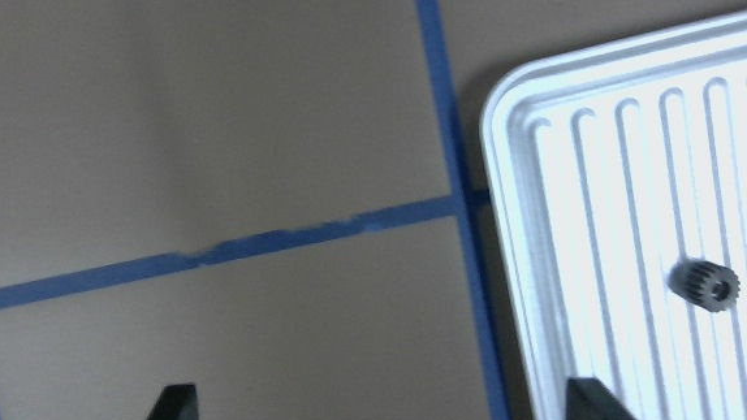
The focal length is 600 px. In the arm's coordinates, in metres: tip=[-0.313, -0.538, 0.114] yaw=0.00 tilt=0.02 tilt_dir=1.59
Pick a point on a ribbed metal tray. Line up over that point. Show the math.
Ribbed metal tray: at (614, 141)
Spot straight below the gripper: (360, 280)
Offset right in the picture ≈ 0.117 m
Offset up in the picture ≈ 0.063 m
Picture right, in the arm's axes = (cos(yaw), sin(yaw)) = (cos(0.00), sin(0.00)) = (1.000, 0.000)
Picture up, in the arm's axes = (-sin(yaw), cos(yaw)) = (0.000, 1.000)
Move = offset right × picture right + offset up × picture up = 0.117 × (1.000, 0.000) + 0.063 × (0.000, 1.000) = (0.117, 0.063) m
New position = tip + move = (-0.313, -0.538) + (0.117, 0.063) = (-0.196, -0.475) m
Distance to move = √(0.117² + 0.063²) = 0.133 m
Lined up before the move (within 0.02 m)? 0.133 ≥ 0.02, so no
